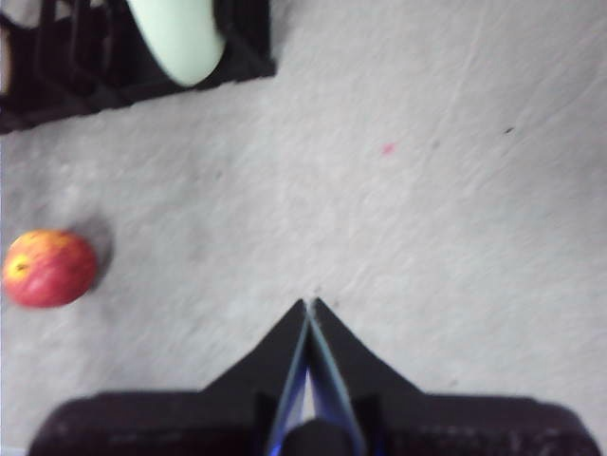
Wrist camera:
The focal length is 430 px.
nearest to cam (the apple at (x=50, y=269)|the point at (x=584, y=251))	The point at (x=584, y=251)
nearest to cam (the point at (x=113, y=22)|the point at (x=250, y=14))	The point at (x=250, y=14)
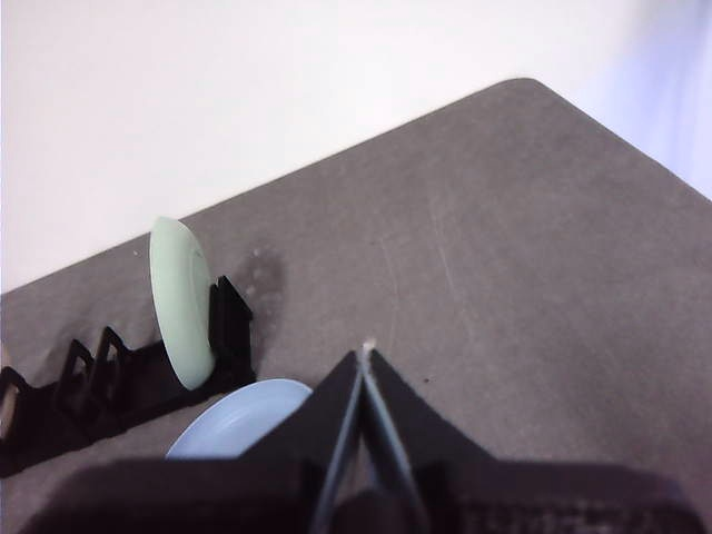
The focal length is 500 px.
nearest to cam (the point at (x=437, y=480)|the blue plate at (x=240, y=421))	The point at (x=437, y=480)
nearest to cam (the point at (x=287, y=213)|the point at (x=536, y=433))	The point at (x=536, y=433)
